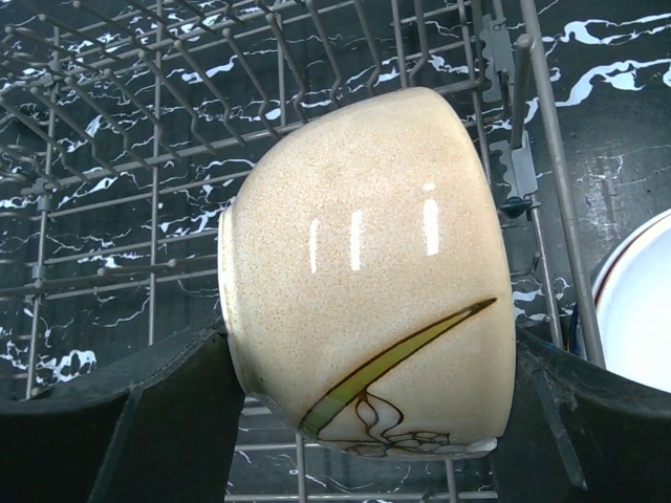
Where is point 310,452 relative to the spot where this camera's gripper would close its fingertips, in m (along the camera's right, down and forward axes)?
(-0.025, 0.115, 0.155)

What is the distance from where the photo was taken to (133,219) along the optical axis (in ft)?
1.320

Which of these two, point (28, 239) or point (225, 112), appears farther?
point (28, 239)

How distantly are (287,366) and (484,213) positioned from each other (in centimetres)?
5.5

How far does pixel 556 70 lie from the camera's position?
0.305 meters

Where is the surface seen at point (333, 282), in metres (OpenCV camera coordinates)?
(0.000, 0.007, 0.097)

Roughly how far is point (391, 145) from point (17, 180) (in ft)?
1.575

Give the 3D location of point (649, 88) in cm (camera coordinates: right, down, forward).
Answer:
(20.6, -10.7, 28.1)

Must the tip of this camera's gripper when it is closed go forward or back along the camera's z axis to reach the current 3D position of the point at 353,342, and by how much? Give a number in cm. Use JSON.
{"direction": "back", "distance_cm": 5.3}

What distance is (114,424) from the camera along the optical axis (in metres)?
0.069

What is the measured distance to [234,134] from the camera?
381 mm

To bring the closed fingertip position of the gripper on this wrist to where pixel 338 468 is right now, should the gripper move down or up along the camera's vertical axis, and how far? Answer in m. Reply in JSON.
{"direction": "down", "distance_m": 0.123}

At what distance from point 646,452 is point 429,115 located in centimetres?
7.8

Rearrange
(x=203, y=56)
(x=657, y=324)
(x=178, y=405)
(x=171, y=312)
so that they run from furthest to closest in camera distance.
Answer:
1. (x=203, y=56)
2. (x=171, y=312)
3. (x=657, y=324)
4. (x=178, y=405)

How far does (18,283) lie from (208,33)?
0.286 m

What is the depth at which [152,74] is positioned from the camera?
43.5cm

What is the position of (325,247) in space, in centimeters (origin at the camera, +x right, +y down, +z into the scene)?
(-0.2, -0.1, 9.8)

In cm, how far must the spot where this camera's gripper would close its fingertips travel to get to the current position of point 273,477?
21.4

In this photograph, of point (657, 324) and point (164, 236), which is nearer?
point (657, 324)

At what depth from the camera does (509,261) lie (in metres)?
0.287

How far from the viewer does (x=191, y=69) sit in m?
0.419

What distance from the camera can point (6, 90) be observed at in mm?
491

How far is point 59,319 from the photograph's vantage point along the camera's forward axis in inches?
15.94

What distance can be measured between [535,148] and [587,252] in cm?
7.8

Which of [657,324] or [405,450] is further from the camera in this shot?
[657,324]

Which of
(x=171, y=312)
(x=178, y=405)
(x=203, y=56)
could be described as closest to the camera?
(x=178, y=405)

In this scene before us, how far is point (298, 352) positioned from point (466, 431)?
0.042 m
